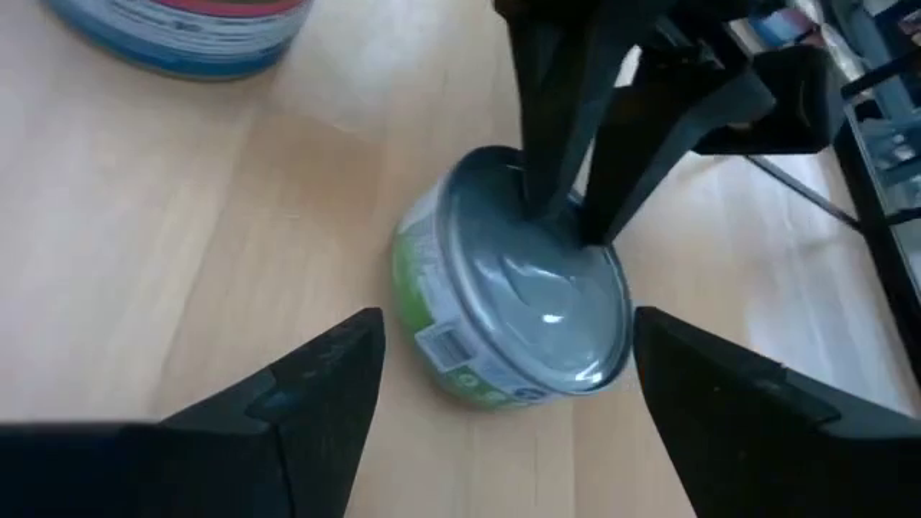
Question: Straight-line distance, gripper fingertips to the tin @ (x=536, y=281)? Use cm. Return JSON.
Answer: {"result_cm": 4.4}

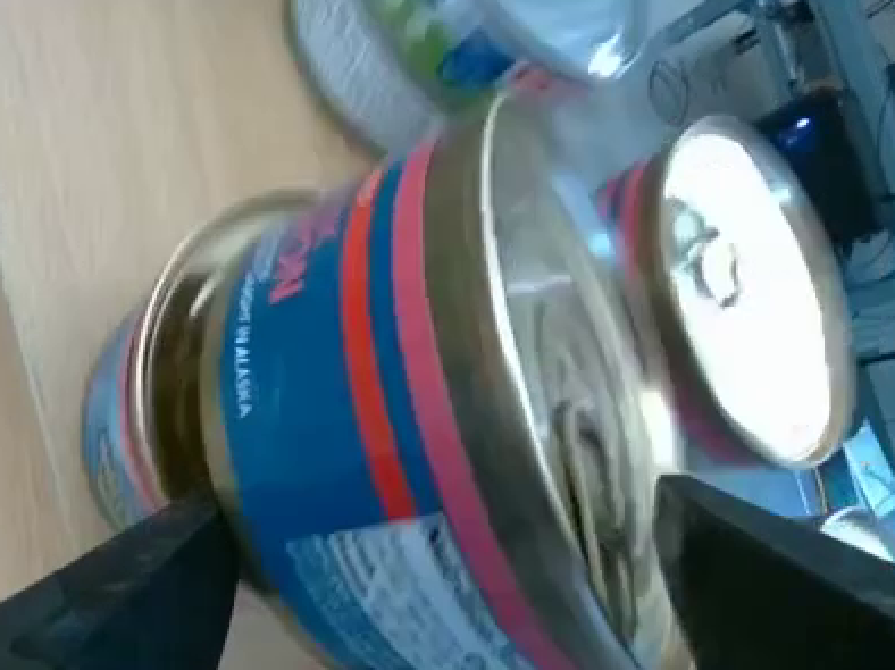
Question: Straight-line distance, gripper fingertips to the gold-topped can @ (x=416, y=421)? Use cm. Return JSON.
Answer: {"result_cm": 3.3}

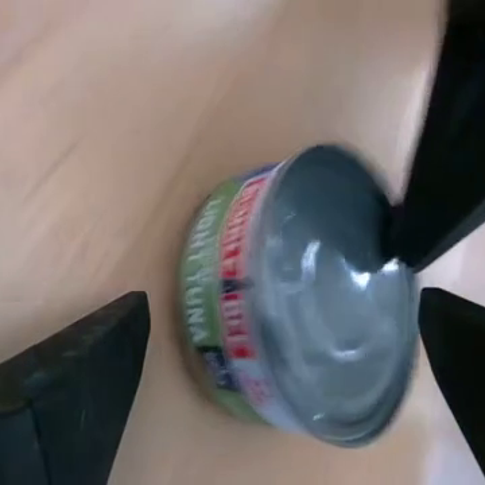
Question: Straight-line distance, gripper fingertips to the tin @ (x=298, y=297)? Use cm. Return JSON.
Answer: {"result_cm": 1.3}

